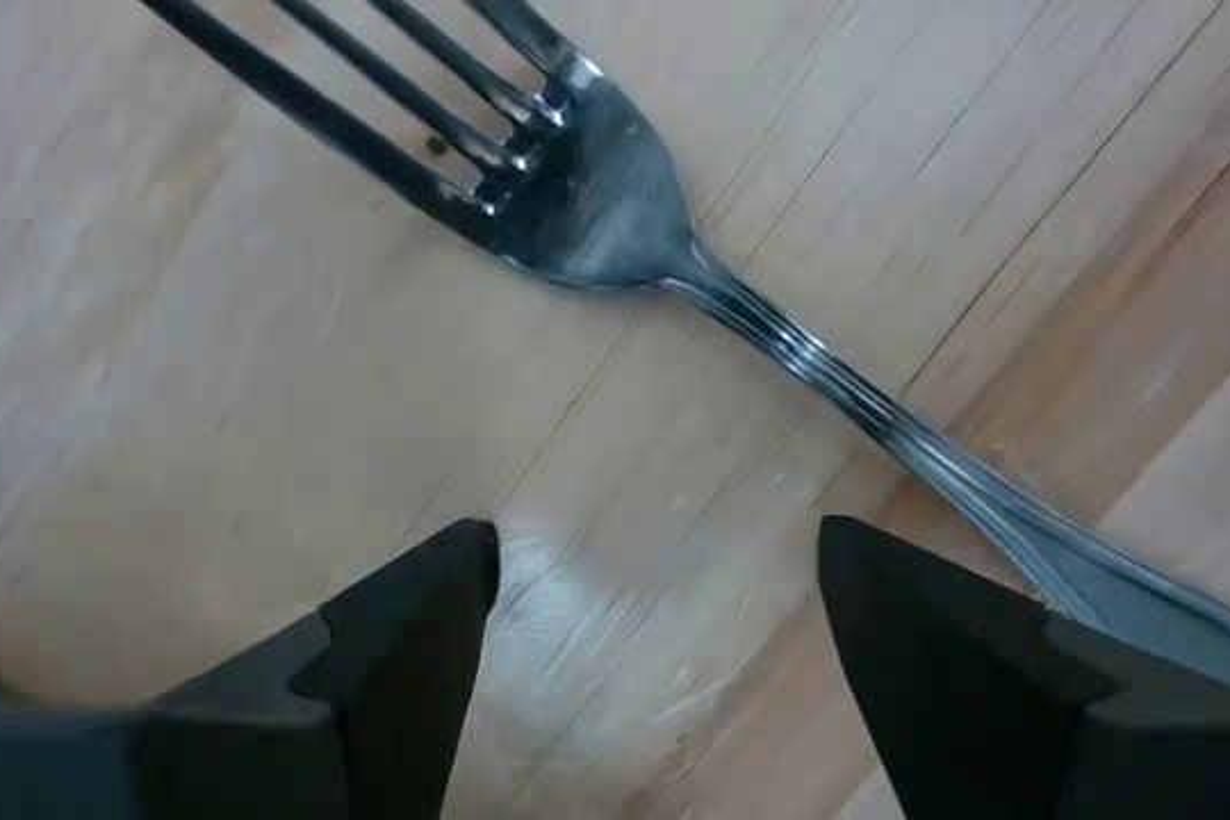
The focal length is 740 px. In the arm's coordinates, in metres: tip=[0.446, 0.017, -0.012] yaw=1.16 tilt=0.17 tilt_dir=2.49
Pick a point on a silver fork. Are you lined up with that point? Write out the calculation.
Silver fork: pixel (572, 208)
Spot straight below the gripper: (659, 545)
Offset right in the image ≈ -0.013 m
Offset up in the image ≈ 0.048 m
Image right, in the arm's axes = (cos(yaw), sin(yaw)) = (cos(1.16), sin(1.16)) = (0.399, 0.917)
Image up, in the arm's axes = (-sin(yaw), cos(yaw)) = (-0.917, 0.399)
Move = offset right * image right + offset up * image up = -0.013 * (0.399, 0.917) + 0.048 * (-0.917, 0.399) = (-0.049, 0.007) m
New position = tip + move = (0.446, 0.017) + (-0.049, 0.007) = (0.397, 0.024) m
Distance to move = sqrt((-0.049)^2 + 0.007^2) = 0.049 m
Lined up (within 0.02 m)? 0.049 >= 0.02, so no
